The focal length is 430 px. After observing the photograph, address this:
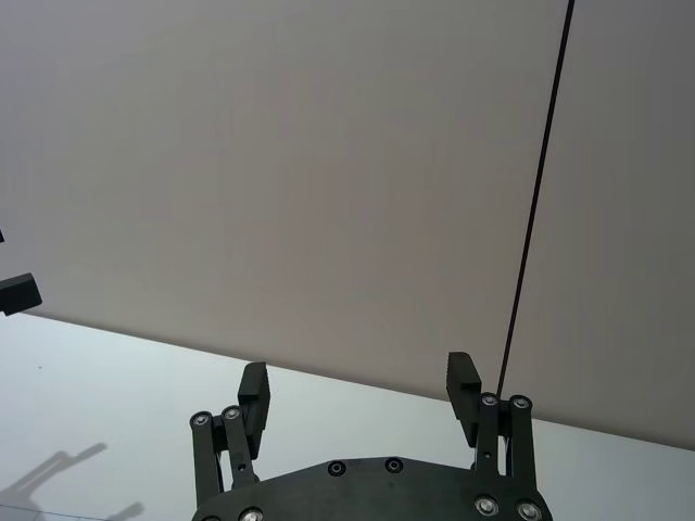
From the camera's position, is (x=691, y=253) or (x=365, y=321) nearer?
(x=691, y=253)

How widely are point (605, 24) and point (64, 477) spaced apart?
54.9 centimetres

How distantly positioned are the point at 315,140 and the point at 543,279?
0.239 m

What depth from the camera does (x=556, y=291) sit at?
0.373m

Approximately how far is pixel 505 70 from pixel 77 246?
1.721 ft

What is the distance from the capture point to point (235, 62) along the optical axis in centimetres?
39.0

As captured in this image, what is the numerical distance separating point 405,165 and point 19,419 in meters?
0.437

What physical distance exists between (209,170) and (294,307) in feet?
0.559

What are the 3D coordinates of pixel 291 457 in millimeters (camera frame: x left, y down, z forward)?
(46, 176, 380)

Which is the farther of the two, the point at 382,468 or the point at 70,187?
the point at 70,187

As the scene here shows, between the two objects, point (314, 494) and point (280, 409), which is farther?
point (280, 409)

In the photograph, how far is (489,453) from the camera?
0.397 feet

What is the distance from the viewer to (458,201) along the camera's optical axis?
372 millimetres

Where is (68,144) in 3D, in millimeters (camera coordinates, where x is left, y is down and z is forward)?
(314, -133, 484)

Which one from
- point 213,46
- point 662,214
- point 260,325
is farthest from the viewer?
point 260,325

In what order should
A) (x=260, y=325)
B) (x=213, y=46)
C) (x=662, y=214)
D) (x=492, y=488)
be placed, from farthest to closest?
(x=260, y=325)
(x=213, y=46)
(x=662, y=214)
(x=492, y=488)

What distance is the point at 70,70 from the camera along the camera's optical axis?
0.447 meters

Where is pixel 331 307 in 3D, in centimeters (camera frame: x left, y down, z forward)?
(1.2, 5.0, 45.5)

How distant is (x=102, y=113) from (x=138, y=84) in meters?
0.061

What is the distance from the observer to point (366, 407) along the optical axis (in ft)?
1.419

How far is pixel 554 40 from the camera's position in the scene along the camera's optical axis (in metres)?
0.308

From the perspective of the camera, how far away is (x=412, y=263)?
1.334 ft

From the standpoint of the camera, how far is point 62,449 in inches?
15.03
